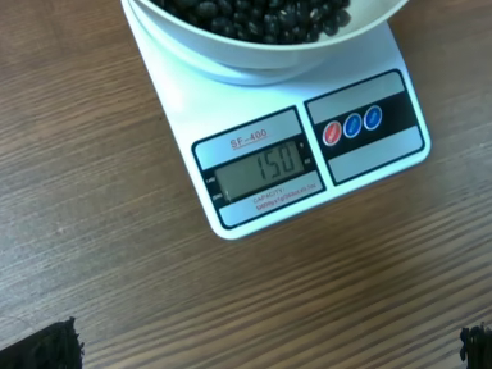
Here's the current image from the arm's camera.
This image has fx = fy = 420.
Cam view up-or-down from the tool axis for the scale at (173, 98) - up
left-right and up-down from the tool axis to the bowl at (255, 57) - left: 0.011 m, up: 0.049 m
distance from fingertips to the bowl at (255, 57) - 0.128 m
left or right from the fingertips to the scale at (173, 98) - left
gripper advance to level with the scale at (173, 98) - 0.173 m
